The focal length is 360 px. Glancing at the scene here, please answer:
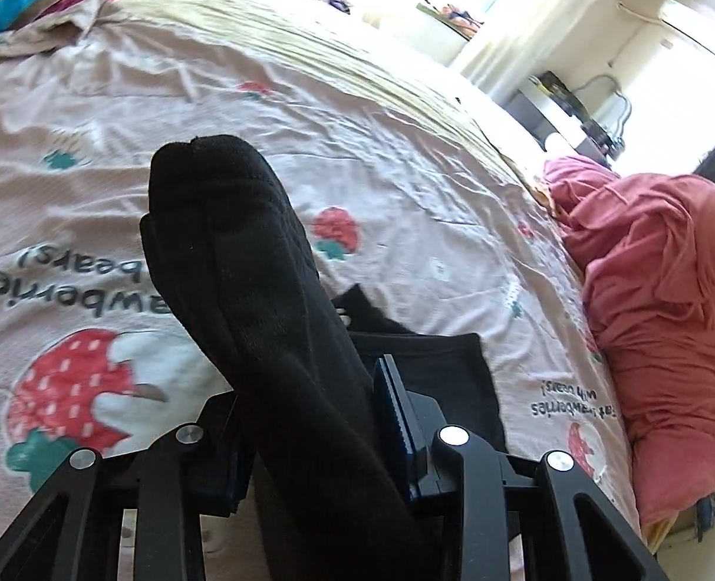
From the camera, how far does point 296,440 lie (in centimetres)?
8.1

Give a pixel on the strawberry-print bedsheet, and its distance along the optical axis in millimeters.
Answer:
[26, 187], 198 millimeters

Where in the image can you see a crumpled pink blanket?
(674, 305)

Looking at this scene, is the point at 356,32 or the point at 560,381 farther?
the point at 356,32

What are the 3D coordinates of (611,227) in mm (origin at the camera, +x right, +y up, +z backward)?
(584, 136, -671)

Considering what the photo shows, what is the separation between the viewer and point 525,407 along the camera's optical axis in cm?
40.4

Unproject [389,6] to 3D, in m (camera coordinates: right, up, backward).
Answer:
(0.291, 2.028, -2.026)

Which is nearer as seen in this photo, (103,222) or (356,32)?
(103,222)

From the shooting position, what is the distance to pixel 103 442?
16.4 centimetres

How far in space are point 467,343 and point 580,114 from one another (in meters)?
3.075

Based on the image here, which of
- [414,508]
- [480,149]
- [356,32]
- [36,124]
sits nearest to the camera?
[414,508]

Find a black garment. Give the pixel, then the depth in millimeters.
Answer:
[444, 370], 338 millimeters

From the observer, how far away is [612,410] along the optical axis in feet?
1.655

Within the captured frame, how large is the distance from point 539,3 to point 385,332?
9.989ft

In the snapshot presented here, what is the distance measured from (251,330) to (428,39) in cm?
294.5

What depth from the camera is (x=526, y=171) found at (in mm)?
1014

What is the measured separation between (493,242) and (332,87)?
38.0 centimetres

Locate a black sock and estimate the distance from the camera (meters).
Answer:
(256, 270), 0.096 meters

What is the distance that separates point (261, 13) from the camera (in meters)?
0.735

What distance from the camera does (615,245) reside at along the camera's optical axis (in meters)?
0.677

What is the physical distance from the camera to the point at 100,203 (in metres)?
0.232
